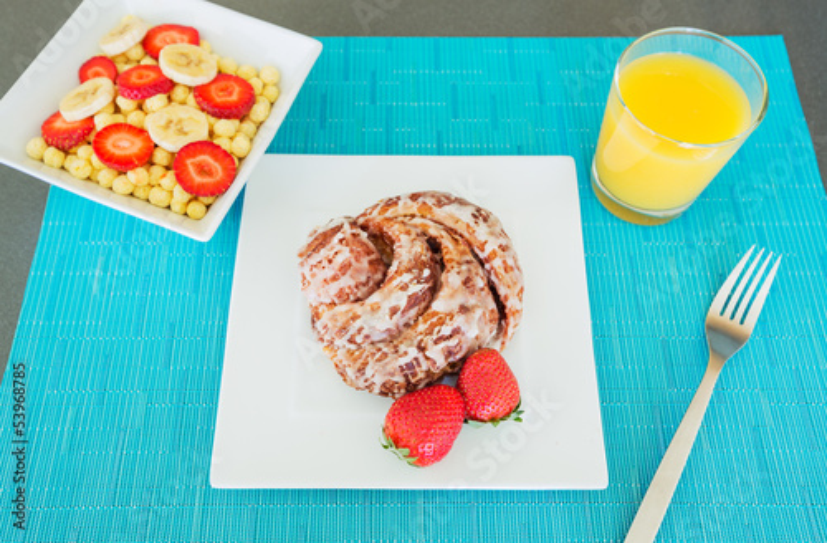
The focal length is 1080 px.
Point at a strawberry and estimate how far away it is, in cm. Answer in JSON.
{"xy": [424, 424], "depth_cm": 51.6}
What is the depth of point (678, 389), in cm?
58.4
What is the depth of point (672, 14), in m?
0.748
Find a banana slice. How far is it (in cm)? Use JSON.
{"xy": [176, 126], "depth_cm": 59.0}
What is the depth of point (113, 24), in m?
0.633
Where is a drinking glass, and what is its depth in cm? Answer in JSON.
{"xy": [674, 121], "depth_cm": 57.8}
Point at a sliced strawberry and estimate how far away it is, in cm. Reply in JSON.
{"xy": [204, 168], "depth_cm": 57.7}
